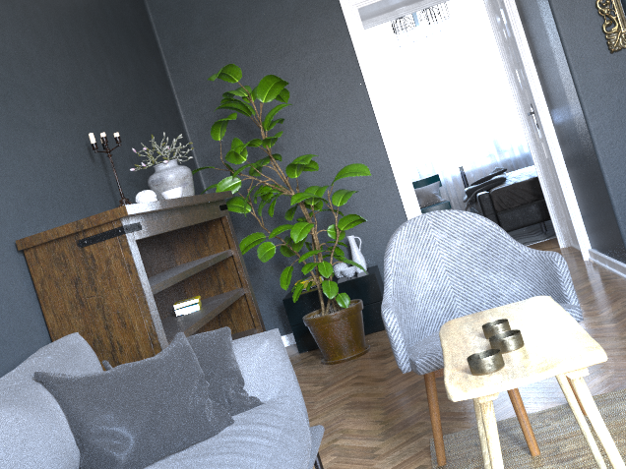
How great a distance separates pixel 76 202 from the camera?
3.96m

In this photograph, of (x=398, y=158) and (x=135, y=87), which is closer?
(x=135, y=87)

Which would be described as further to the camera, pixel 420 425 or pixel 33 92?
pixel 33 92

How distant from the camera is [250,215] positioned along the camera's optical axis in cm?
640

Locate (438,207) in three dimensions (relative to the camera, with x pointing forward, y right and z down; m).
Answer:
(10.14, 1.44, -0.31)

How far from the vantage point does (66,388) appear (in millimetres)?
2358

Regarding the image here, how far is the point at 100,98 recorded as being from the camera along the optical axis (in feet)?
15.5

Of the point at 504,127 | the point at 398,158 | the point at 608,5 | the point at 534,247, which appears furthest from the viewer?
the point at 504,127

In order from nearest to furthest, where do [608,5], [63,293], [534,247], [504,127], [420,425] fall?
1. [63,293]
2. [420,425]
3. [608,5]
4. [534,247]
5. [504,127]

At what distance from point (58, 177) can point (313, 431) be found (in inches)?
66.3

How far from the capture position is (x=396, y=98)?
35.0ft

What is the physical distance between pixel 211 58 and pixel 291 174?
1.56 m

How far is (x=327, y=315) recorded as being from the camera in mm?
5134

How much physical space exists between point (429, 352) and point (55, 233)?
143 centimetres

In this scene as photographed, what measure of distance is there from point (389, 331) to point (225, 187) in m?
2.63

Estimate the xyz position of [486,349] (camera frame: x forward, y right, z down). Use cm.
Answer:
(200, 39, 26)

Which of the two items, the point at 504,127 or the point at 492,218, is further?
the point at 504,127

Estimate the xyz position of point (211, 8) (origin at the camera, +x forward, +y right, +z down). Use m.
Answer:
(6.32, -0.74, -1.65)

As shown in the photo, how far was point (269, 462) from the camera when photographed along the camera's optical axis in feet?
7.57

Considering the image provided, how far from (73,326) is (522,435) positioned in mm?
1664

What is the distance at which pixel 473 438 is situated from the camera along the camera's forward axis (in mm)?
3139

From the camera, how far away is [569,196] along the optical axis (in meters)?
6.11

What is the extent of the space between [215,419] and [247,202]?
3.05 m
